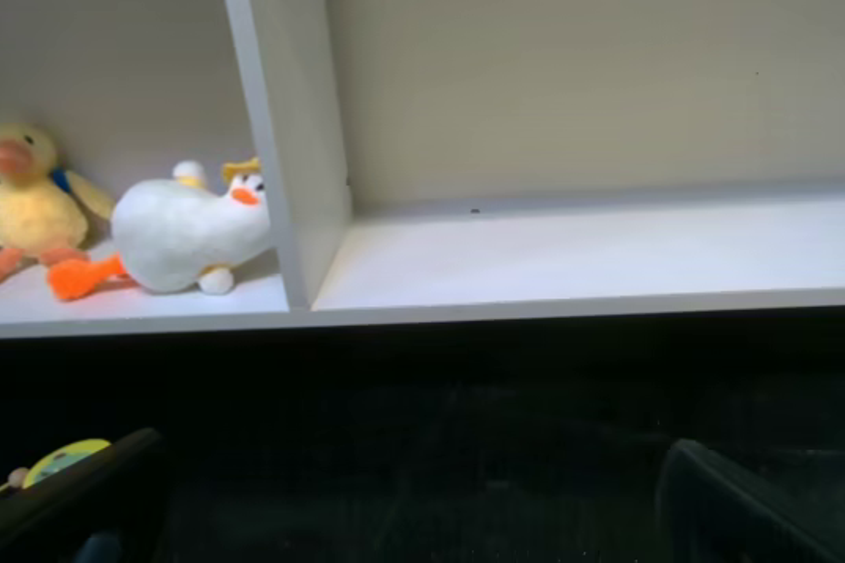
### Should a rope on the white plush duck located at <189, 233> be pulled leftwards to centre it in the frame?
no

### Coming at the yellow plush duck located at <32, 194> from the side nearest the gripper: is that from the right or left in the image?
right

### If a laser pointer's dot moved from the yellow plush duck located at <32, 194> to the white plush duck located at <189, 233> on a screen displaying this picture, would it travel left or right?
right

